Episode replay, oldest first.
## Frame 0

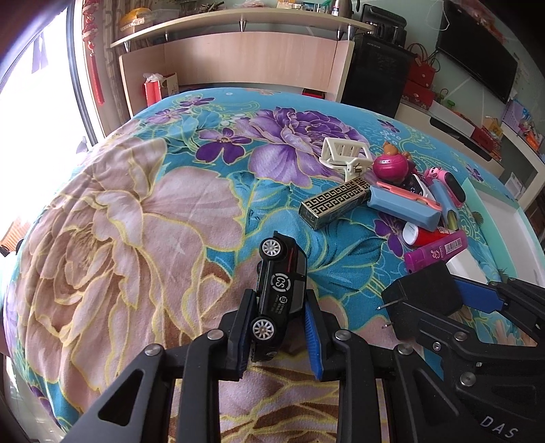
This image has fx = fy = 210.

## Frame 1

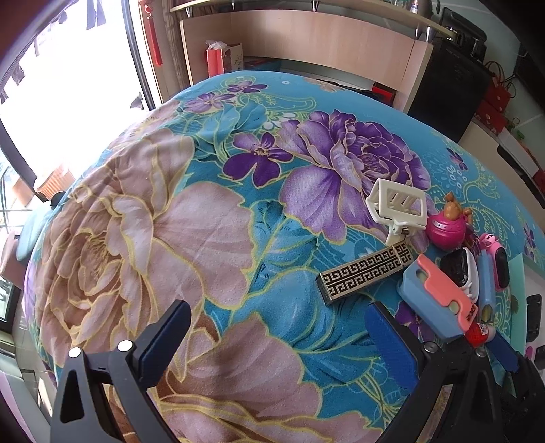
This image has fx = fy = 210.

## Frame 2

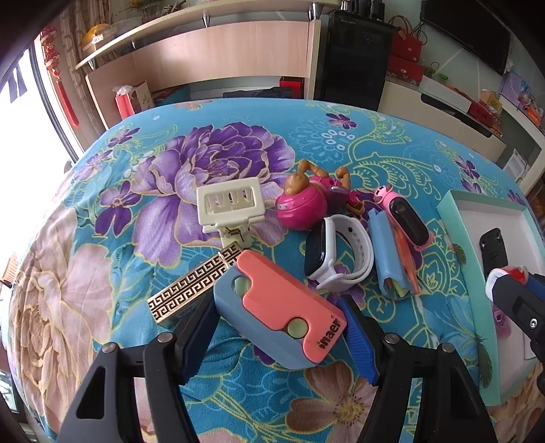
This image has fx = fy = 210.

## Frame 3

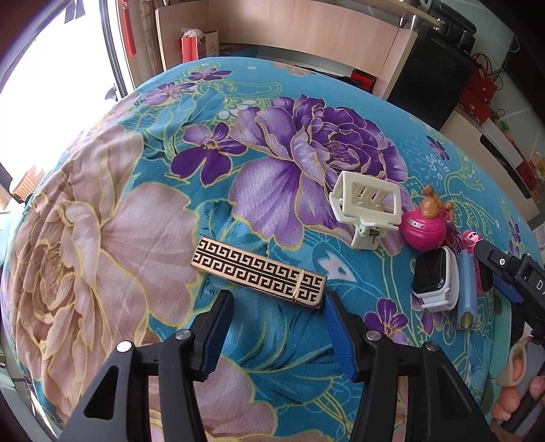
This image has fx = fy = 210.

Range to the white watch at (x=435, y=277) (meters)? 0.122 m.
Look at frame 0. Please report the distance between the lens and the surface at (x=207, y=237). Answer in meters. 0.145 m.
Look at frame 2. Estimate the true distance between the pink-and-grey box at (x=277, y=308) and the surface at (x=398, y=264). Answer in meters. 0.085 m.
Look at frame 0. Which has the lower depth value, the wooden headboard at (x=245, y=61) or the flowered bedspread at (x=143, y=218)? The flowered bedspread.
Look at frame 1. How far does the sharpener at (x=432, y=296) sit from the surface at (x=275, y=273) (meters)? 0.112 m.
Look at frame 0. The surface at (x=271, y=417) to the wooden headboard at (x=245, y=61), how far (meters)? 1.579 m.
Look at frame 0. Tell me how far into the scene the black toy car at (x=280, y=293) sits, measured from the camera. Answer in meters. 0.103 m.
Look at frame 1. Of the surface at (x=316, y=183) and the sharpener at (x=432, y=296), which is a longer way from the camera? The surface at (x=316, y=183).
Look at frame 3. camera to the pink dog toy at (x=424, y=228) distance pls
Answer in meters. 0.129 m.
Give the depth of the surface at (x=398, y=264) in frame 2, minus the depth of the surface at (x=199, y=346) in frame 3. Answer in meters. 0.053 m.
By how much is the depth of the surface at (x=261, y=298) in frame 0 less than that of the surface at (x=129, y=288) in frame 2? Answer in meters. 0.037 m.
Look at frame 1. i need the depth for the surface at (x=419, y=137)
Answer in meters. 0.239 m.
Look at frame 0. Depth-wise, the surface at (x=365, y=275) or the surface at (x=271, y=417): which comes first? The surface at (x=271, y=417).
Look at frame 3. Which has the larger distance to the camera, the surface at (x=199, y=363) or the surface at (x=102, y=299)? The surface at (x=102, y=299).
